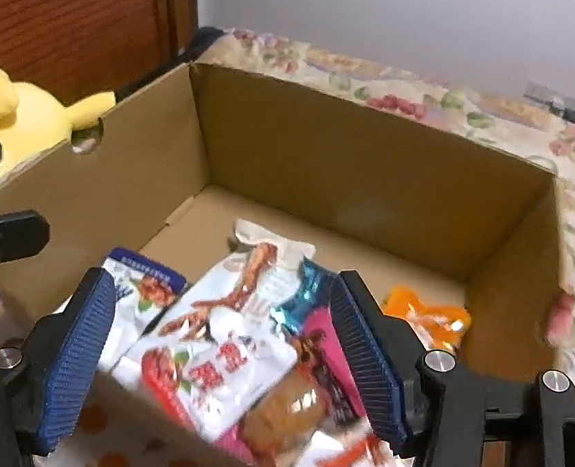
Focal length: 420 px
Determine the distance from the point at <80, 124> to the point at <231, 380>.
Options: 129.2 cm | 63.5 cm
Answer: 63.5 cm
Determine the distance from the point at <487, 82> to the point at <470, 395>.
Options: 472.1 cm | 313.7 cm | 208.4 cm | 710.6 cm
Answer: 208.4 cm
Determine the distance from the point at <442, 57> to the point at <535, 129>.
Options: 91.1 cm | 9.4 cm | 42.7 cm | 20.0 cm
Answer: 91.1 cm
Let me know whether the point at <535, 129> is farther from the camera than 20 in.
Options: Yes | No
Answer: Yes
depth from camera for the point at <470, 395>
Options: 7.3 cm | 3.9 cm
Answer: 7.3 cm
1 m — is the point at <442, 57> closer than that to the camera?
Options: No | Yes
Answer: No
